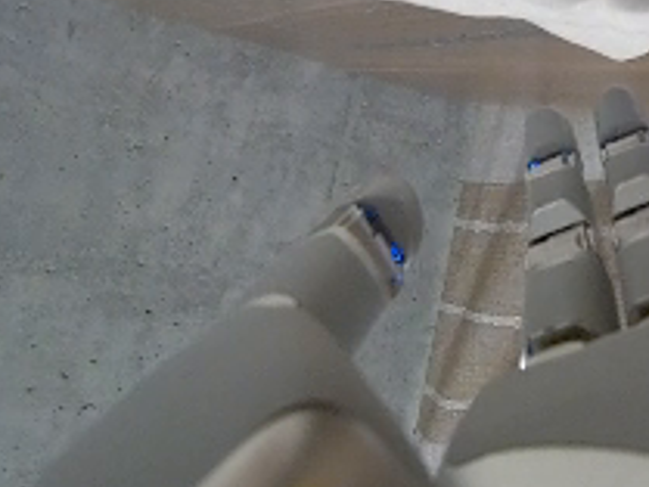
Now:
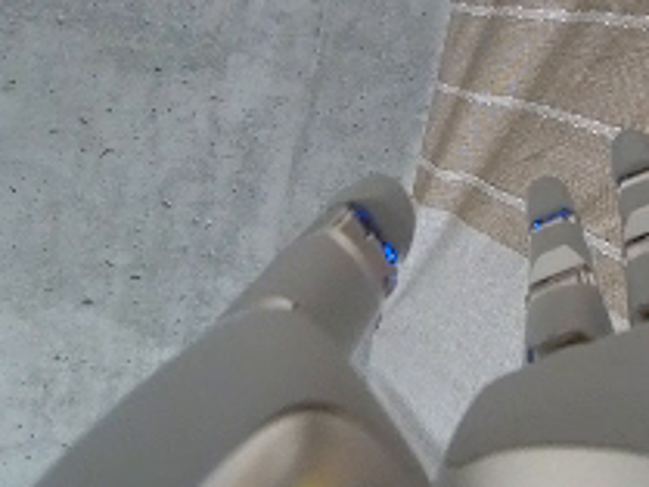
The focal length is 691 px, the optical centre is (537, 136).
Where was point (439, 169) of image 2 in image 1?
[444, 398]
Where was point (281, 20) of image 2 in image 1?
[279, 250]
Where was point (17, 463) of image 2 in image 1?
out of view
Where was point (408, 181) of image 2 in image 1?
[412, 411]
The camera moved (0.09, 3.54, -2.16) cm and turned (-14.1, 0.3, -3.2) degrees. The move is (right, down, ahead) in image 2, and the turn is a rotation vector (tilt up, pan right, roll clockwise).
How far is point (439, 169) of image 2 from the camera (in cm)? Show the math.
Same point in image 1: (444, 398)
Lens distortion: small, but non-square pixels can throw off triangulation
Depth ~ 99.2 cm
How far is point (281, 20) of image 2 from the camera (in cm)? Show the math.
Same point in image 1: (279, 250)
Lens distortion: small, but non-square pixels can throw off triangulation
Depth ~ 88.8 cm
